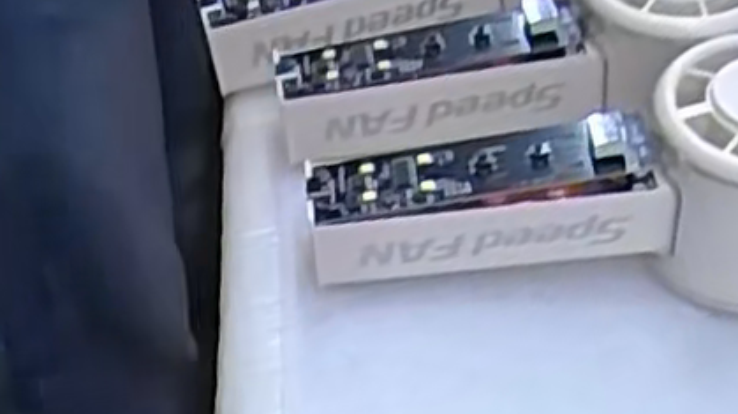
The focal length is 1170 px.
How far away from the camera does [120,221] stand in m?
0.670

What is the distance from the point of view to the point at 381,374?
32.2 centimetres

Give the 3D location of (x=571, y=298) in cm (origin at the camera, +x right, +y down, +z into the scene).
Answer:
(5.7, 2.6, 33.9)

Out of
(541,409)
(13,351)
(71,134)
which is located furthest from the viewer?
(13,351)

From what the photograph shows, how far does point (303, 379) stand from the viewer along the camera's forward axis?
1.053 feet

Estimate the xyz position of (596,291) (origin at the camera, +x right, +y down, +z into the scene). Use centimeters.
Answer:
(6.4, 2.4, 34.0)

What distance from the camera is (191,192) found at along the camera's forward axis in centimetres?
92.9

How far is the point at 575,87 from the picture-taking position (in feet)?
1.209

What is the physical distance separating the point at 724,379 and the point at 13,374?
1.789 feet

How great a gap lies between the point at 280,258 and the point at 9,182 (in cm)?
34.7

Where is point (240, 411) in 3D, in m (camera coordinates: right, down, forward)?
(-0.036, 0.057, 0.320)

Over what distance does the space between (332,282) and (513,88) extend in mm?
85

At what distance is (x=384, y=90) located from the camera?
359mm

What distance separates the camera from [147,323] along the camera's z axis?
0.732m

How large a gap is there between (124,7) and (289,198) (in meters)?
0.272

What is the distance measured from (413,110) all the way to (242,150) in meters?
0.059

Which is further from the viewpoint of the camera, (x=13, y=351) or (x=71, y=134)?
(x=13, y=351)

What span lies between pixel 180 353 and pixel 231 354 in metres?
0.428

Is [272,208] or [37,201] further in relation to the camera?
[37,201]

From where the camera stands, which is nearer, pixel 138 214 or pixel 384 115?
pixel 384 115

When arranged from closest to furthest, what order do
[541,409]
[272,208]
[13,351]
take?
[541,409] → [272,208] → [13,351]

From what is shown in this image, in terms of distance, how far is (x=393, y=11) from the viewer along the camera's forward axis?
1.301ft

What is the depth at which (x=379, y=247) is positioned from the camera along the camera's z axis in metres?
0.330
